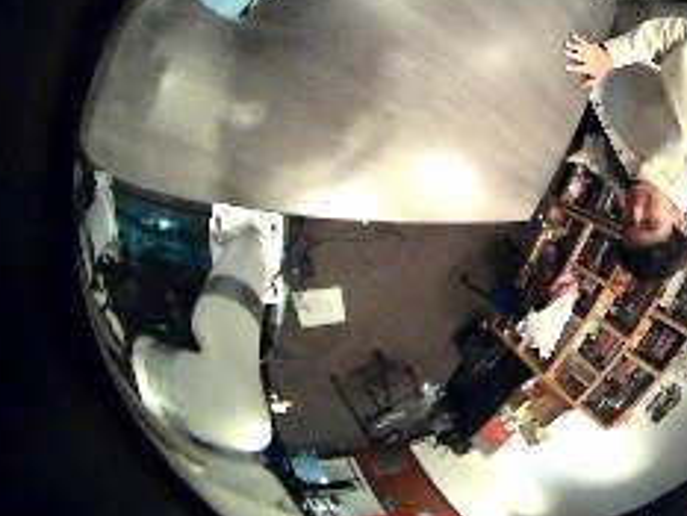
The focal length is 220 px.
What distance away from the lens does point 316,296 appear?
1.415 metres

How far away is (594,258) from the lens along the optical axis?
961 millimetres

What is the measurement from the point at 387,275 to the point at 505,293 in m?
1.042

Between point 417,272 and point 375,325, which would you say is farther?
point 375,325

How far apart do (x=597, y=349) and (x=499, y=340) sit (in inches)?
37.94

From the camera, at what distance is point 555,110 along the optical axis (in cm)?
23.0

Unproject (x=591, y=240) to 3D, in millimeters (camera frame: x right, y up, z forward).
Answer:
(1882, 9, 1002)

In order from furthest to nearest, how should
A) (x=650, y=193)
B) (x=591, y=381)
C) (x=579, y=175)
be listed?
1. (x=591, y=381)
2. (x=579, y=175)
3. (x=650, y=193)

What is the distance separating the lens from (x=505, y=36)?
0.169 m

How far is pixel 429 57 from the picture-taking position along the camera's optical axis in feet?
0.687

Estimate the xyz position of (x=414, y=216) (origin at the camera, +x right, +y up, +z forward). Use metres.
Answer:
(0.109, 0.065, 0.346)

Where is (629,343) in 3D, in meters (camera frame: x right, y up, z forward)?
(1.724, -0.826, 0.644)

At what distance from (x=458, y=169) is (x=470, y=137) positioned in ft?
0.192

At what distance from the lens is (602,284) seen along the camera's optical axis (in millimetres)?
885

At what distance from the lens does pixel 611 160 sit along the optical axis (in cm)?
25.5

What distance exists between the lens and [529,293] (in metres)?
1.085

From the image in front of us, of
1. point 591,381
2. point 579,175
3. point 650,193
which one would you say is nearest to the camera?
point 650,193

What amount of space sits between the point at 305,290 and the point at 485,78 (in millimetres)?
1293

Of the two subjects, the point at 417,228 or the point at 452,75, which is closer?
the point at 452,75

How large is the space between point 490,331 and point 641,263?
2062 millimetres

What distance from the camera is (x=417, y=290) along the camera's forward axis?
151.9 centimetres

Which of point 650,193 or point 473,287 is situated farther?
point 473,287

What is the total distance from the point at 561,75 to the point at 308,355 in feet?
6.568
